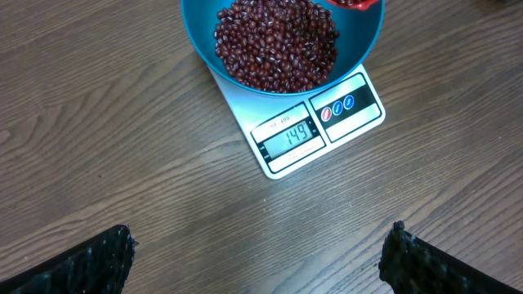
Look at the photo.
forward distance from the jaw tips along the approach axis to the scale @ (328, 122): 0.204 meters.
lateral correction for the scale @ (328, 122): Right.
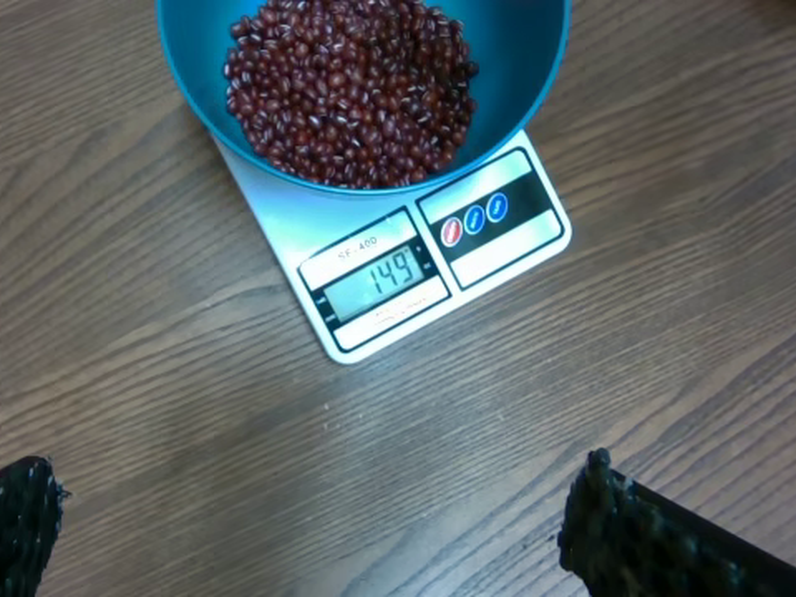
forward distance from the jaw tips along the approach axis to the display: 0.196 meters.
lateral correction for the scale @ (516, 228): Right.
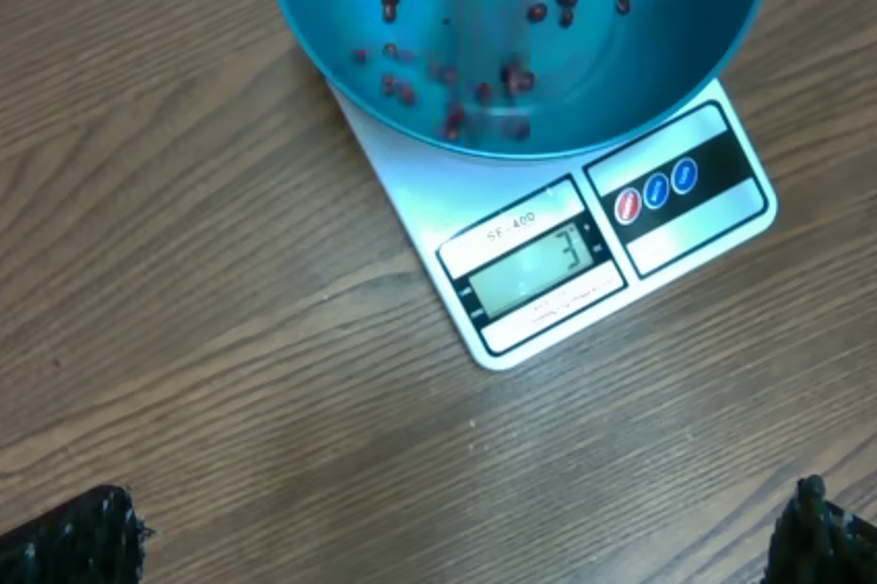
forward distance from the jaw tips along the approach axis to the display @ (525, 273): 0.193 meters.
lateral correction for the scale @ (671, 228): Right.
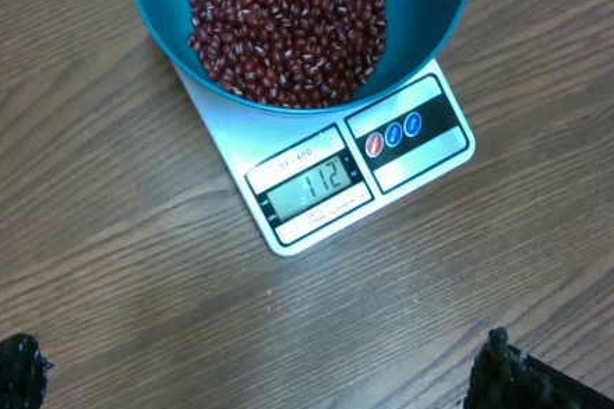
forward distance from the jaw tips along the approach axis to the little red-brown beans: 0.210 meters.
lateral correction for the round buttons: Right.
